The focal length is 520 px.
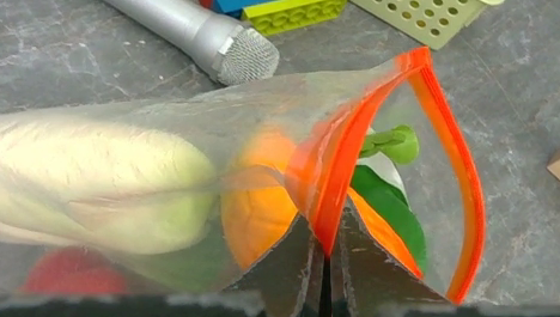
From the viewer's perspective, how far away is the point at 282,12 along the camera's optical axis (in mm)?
408

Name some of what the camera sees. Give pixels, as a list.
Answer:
- orange-red zipper [467,199]

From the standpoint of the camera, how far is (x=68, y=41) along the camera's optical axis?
1.247ft

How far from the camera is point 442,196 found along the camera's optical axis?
402 mm

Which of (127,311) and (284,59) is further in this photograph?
(284,59)

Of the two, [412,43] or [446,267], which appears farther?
[412,43]

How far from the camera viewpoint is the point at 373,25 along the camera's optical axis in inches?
18.00

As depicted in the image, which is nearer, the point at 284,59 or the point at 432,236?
the point at 432,236

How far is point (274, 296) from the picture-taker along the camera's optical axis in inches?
3.15

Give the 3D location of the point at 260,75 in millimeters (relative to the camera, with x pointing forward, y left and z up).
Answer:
(374, 13, 60)

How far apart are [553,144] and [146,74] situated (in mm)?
358

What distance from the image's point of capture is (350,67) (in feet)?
1.414

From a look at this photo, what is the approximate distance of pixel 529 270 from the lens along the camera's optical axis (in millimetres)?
393

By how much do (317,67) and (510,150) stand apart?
7.30 inches

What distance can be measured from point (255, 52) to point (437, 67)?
0.184 meters

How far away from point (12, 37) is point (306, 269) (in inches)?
13.82

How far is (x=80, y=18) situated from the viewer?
15.32 inches

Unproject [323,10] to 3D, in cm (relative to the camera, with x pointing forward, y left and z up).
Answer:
(43.1, -3.8, 12.5)
